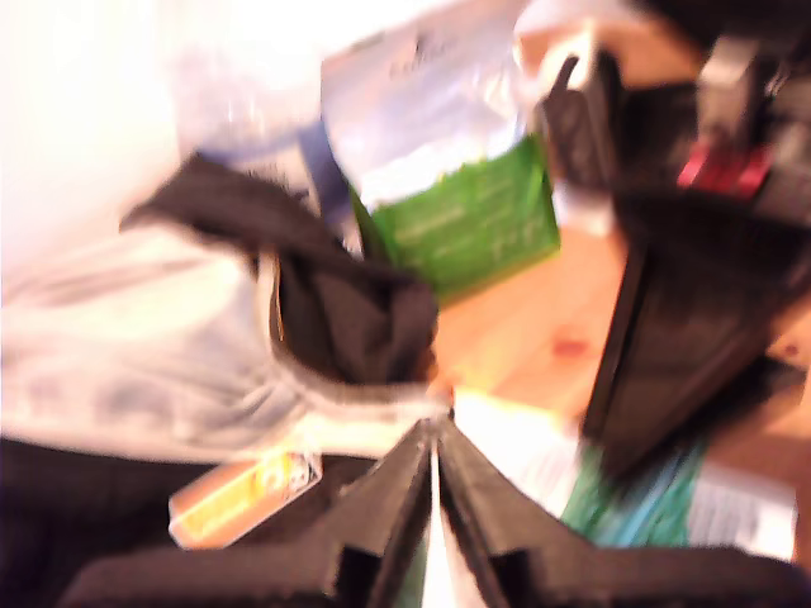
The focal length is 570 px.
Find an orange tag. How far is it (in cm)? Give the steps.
Location: (237, 494)
Opposite edges: (224, 464), (261, 521)
Span in the image = √((261 − 224)² + (521 − 464)²) = 68 px
True span ≈ 4.8 cm
Depth = focal length × true span / span in the image = 570 × 4.8 / 68 = 40.2 cm
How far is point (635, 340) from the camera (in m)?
0.167
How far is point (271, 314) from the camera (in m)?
0.434
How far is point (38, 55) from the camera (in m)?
0.482
